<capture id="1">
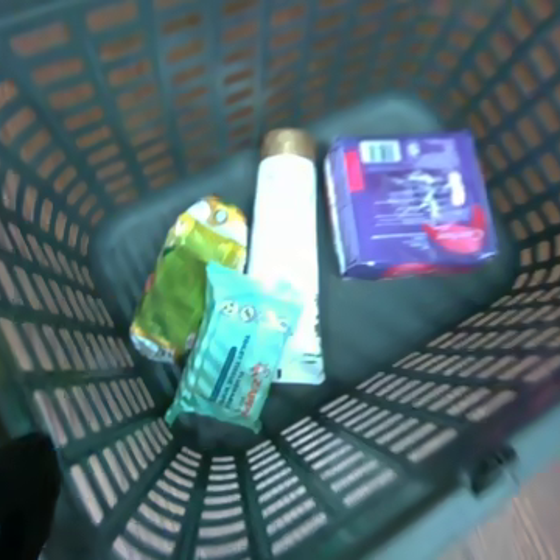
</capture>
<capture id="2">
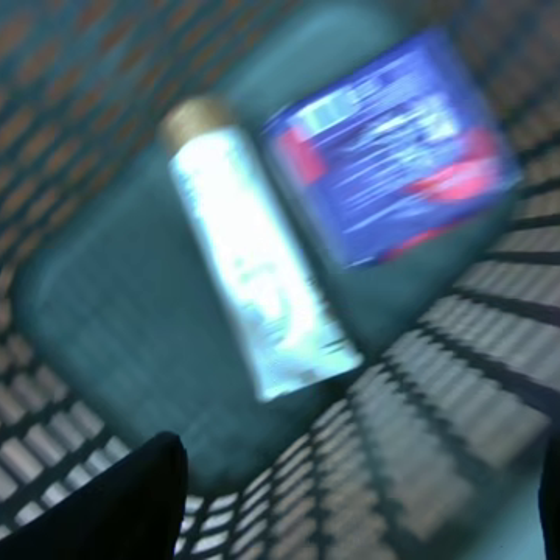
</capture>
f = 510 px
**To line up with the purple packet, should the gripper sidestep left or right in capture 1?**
Right.

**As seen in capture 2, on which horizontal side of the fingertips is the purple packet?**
Right.

